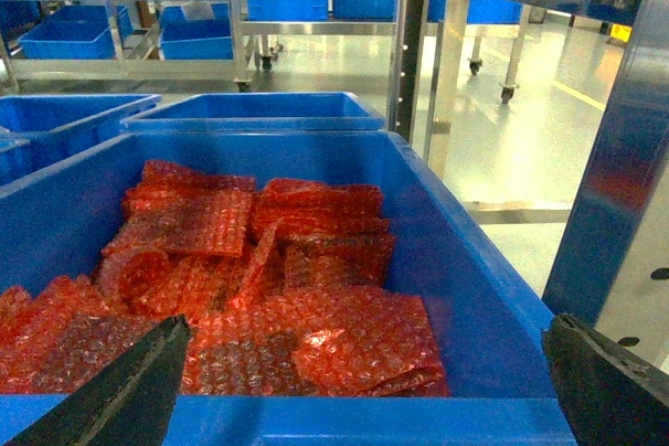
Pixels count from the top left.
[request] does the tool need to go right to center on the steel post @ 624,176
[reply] Yes
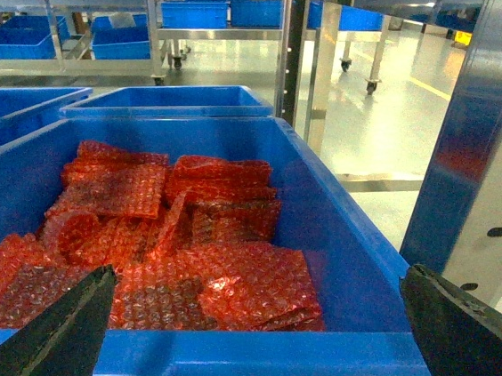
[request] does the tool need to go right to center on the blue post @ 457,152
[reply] Yes
